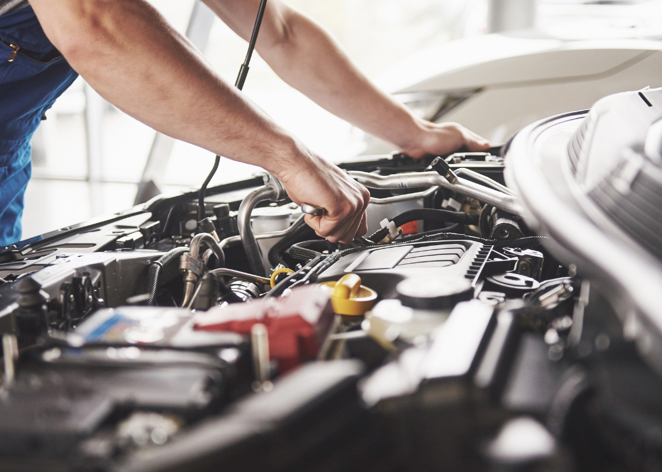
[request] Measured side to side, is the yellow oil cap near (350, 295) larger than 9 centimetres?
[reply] No
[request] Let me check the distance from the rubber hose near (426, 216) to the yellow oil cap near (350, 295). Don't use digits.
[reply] Thirty-two centimetres
